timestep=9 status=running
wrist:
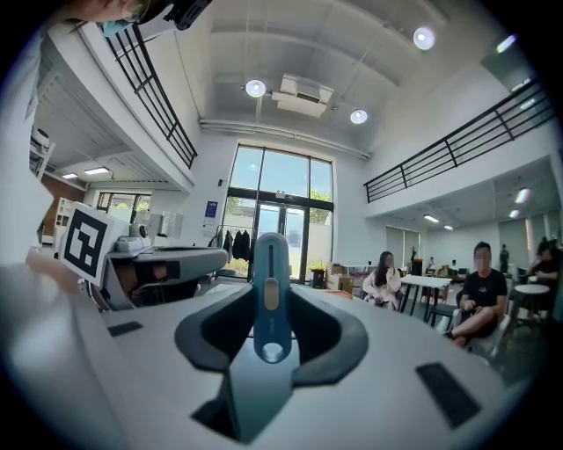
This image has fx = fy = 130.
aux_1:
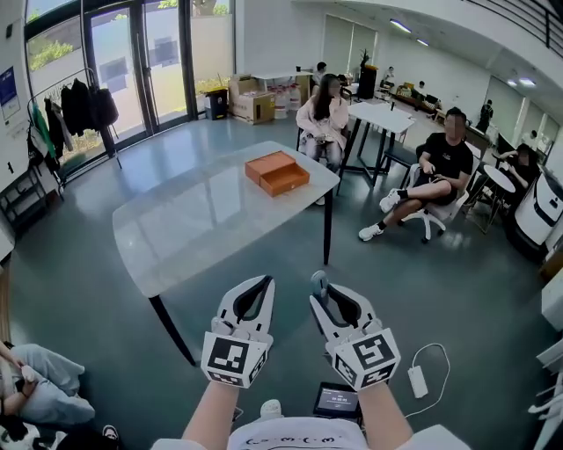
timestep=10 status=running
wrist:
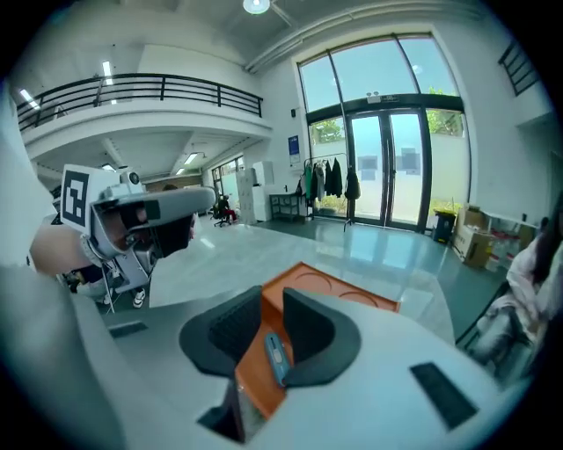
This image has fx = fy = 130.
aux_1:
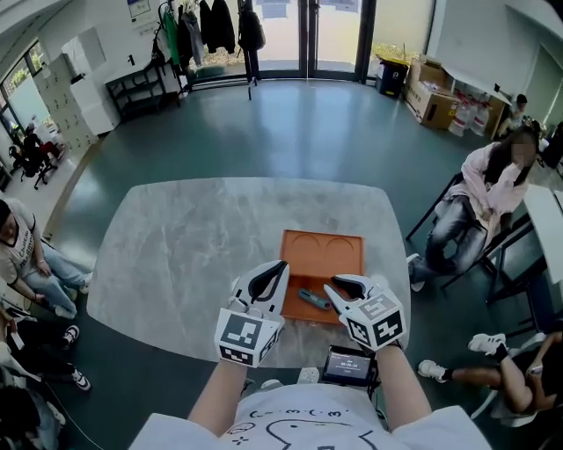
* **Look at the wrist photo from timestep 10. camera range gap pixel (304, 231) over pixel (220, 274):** 7.3 feet
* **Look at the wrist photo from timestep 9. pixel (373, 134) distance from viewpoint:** 11.2 feet
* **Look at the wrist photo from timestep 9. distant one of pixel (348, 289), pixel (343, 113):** pixel (343, 113)
